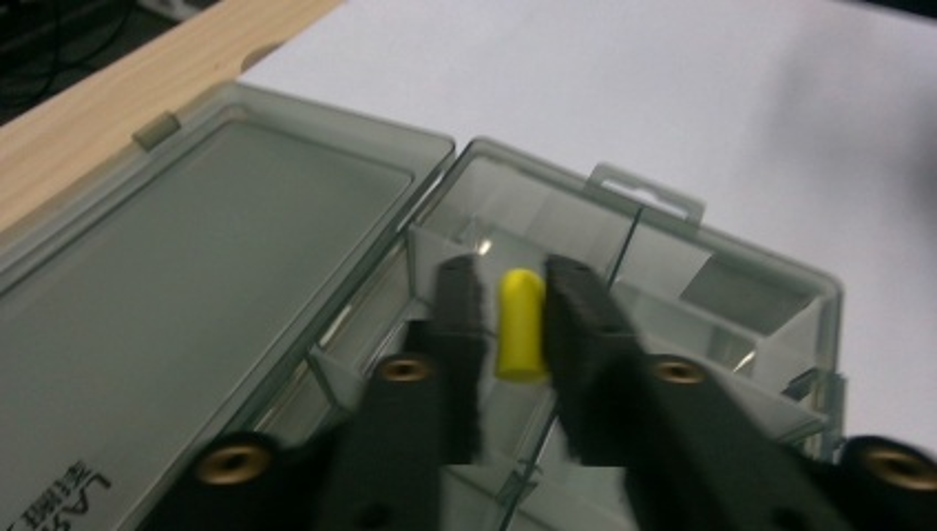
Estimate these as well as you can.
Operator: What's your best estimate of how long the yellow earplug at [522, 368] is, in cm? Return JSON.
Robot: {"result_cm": 2.1}
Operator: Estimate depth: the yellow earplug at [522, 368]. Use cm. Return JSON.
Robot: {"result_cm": 8.3}
